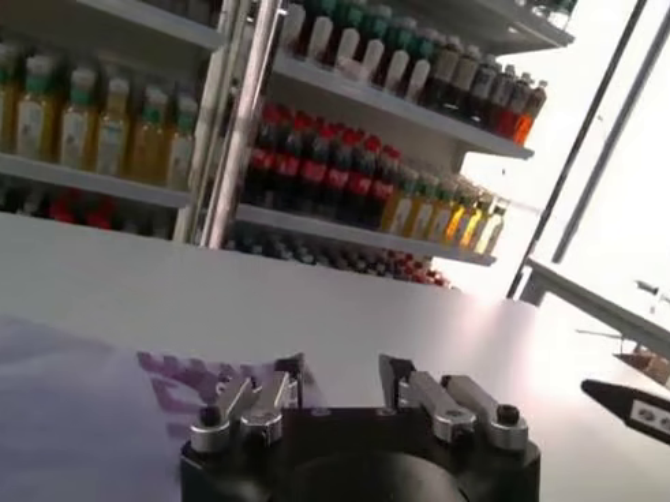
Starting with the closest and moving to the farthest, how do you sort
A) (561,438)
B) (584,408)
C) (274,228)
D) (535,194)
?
1. (561,438)
2. (584,408)
3. (274,228)
4. (535,194)

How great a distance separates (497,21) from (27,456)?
1521mm

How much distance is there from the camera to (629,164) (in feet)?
7.916

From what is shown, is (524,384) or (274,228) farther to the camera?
(274,228)

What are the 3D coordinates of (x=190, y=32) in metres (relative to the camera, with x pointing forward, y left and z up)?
(0.930, 0.302, 0.456)

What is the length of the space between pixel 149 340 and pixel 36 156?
77.3cm

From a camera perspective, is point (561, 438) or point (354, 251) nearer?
point (561, 438)

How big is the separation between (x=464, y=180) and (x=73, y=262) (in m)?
1.305

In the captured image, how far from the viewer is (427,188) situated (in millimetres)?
1303

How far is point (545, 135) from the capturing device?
7.191 ft

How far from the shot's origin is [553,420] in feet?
1.435

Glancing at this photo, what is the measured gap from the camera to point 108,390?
0.267 metres

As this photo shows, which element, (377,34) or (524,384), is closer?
(524,384)

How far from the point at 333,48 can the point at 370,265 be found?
0.671 metres

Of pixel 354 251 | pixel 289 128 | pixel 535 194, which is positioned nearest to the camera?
pixel 289 128

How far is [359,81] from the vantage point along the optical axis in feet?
3.762

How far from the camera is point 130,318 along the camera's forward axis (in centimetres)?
35.3

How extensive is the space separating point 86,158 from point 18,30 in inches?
18.00

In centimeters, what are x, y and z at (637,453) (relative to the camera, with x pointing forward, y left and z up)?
(43.5, -28.9, -19.3)

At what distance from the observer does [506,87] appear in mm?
1327

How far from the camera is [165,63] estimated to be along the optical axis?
1.241 metres

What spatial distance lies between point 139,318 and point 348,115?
4.149ft

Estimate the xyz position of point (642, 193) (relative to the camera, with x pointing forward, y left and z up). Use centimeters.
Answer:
(250.6, -166.9, 31.4)
